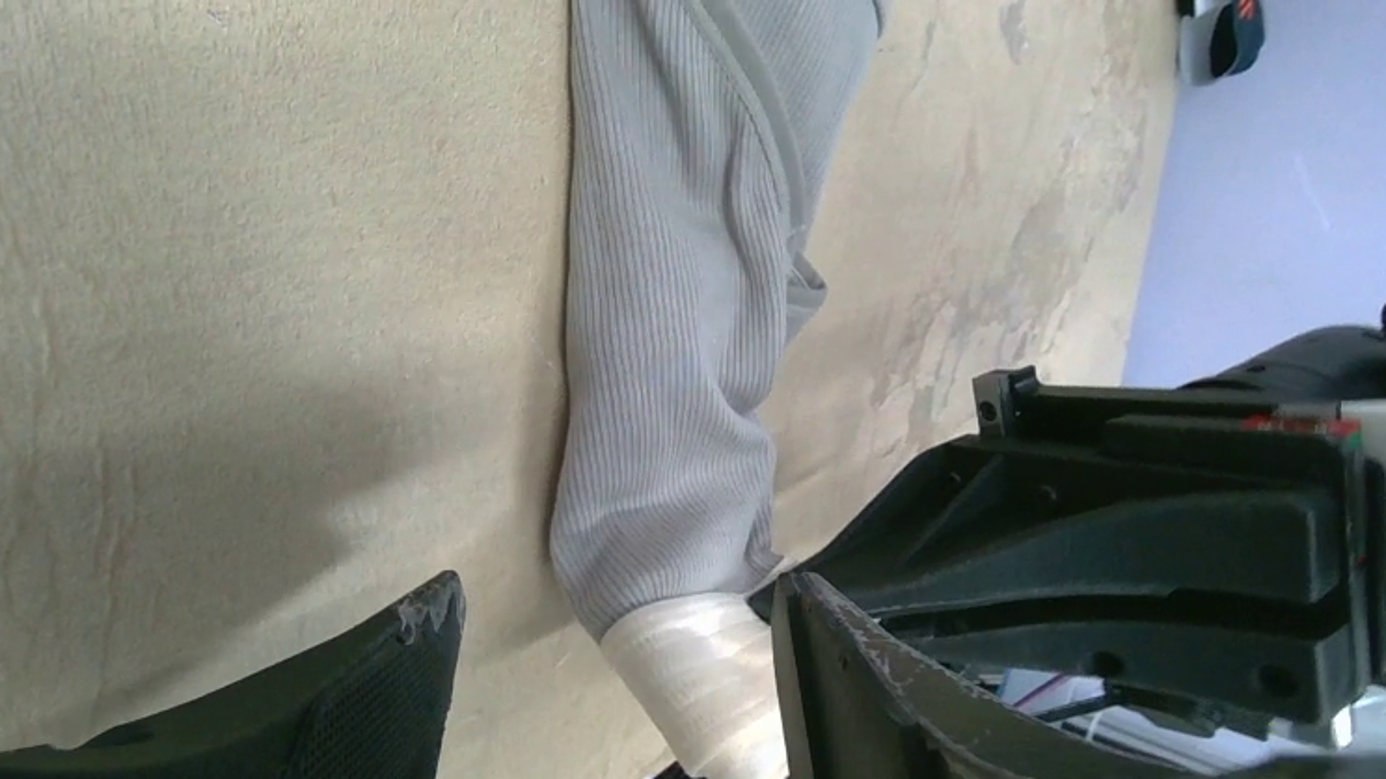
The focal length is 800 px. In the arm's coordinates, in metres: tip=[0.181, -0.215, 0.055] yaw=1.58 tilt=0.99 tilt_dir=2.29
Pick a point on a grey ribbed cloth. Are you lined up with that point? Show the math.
Grey ribbed cloth: at (712, 79)
Going straight down, the gripper lands at: (473, 528)
Gap right in the picture ~ 0.060 m
Gap up in the picture ~ 0.099 m
Picture right, in the arm's axes = (cos(yaw), sin(yaw)) = (cos(1.58), sin(1.58)) = (-0.009, 1.000)
Picture up, in the arm's axes = (-sin(yaw), cos(yaw)) = (-1.000, -0.009)
Move = gap right * picture right + gap up * picture up = 0.060 * (-0.009, 1.000) + 0.099 * (-1.000, -0.009) = (-0.100, 0.059) m
Target = tip + move = (0.181, -0.215) + (-0.100, 0.059) = (0.081, -0.156) m
Distance to move = sqrt((-0.100)**2 + 0.059**2) = 0.116 m
Lined up (within 0.02 m)? 0.116 >= 0.02, so no
